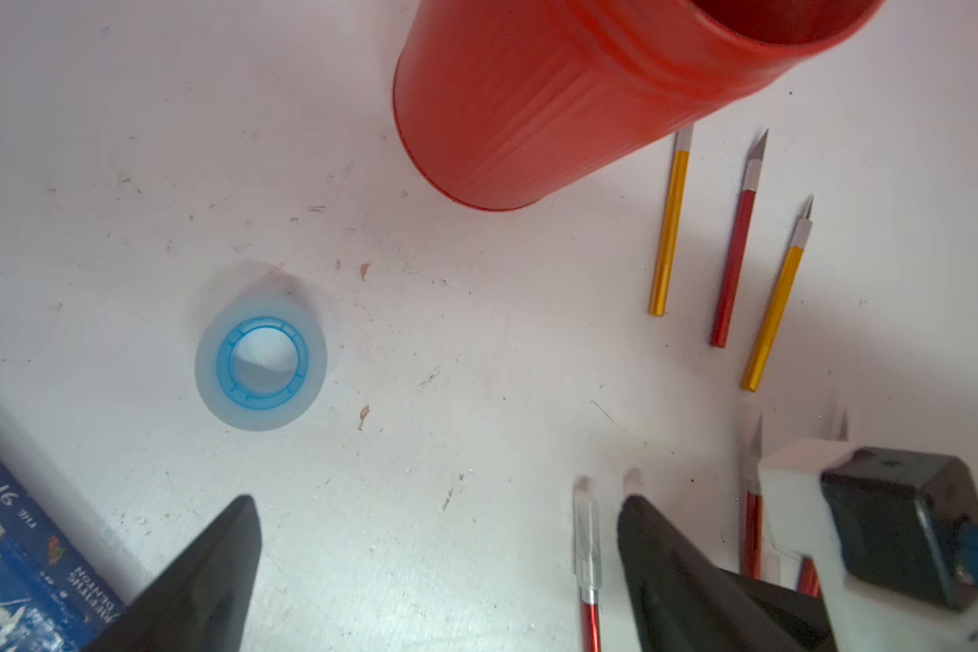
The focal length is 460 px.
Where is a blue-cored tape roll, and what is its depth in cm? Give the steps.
Pixel: (255, 406)
Endpoints: (195, 363), (326, 363)
Span in pixels = 326 - 195 = 131 px
True span ~ 5.0 cm
Depth = focal length * true span / span in pixels = 460 * 5.0 / 131 = 17.6 cm
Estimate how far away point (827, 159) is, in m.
0.310
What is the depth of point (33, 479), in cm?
17.4
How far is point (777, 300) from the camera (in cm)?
28.0
